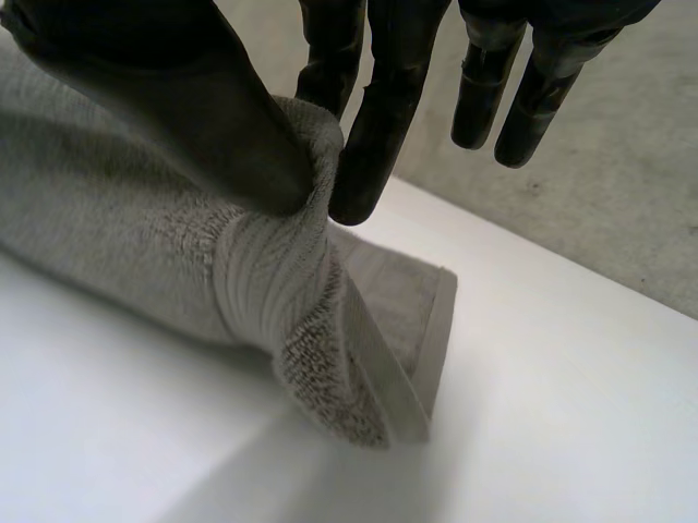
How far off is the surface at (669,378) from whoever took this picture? I'd say 17.2 inches.
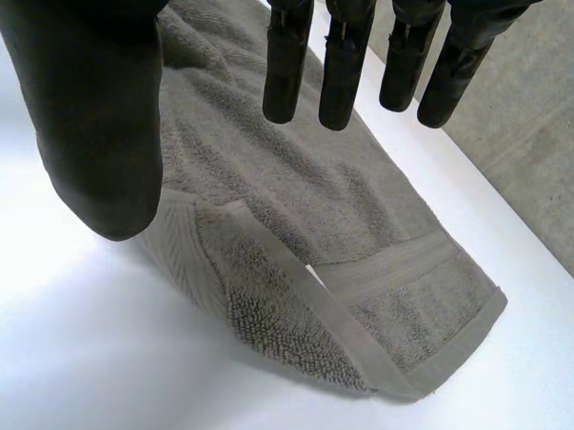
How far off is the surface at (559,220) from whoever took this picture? I'd say 23.9 inches.
